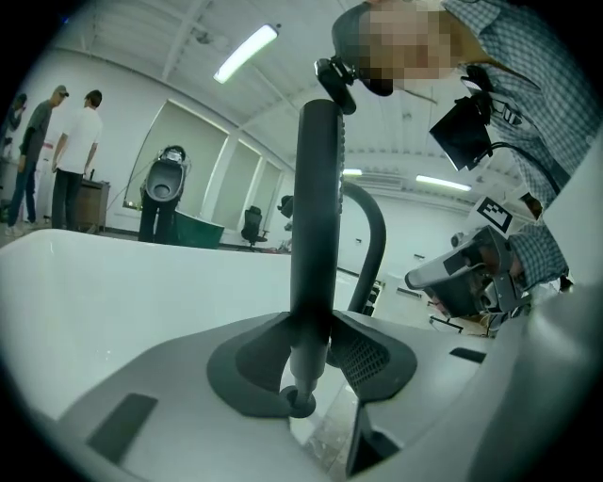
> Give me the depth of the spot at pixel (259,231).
140.6 inches.
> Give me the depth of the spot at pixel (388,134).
78.5 inches.
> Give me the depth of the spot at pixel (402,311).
93.4 inches.
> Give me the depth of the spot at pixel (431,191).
120.5 inches.
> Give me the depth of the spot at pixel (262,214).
152.9 inches.
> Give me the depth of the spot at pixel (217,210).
112.1 inches.
